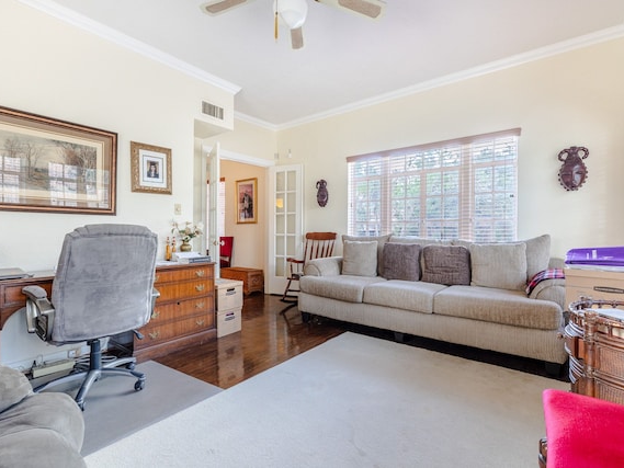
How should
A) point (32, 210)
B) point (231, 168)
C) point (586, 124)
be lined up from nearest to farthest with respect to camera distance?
1. point (32, 210)
2. point (586, 124)
3. point (231, 168)

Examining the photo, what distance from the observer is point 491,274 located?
3116 millimetres

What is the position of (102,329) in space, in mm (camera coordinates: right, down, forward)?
(-1306, 594, 1954)

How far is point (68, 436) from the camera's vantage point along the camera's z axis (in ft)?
2.87

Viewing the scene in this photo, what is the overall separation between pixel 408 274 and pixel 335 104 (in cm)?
266

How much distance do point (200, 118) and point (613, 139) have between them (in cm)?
413

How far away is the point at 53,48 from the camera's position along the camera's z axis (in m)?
2.52

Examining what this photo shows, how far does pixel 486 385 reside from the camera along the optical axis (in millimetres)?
2195

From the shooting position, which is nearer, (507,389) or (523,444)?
(523,444)

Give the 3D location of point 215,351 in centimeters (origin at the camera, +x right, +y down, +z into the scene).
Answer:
(-87, 106, 284)

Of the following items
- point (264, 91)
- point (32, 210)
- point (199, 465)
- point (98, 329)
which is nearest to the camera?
point (199, 465)

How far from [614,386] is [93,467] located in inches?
78.5

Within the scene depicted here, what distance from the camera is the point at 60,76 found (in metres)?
2.57

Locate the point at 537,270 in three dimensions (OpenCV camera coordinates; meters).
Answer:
(2.13, 0.34, 2.99)

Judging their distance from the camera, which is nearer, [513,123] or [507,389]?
[507,389]

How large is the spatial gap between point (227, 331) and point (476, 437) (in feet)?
7.87

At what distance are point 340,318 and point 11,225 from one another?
296cm

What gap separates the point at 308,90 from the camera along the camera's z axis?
4.09 m

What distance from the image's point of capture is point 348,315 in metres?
3.40

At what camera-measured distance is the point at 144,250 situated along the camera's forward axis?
2.07m

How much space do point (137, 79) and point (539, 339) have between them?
4166 millimetres

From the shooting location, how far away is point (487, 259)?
316 cm

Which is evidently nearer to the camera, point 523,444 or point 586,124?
point 523,444
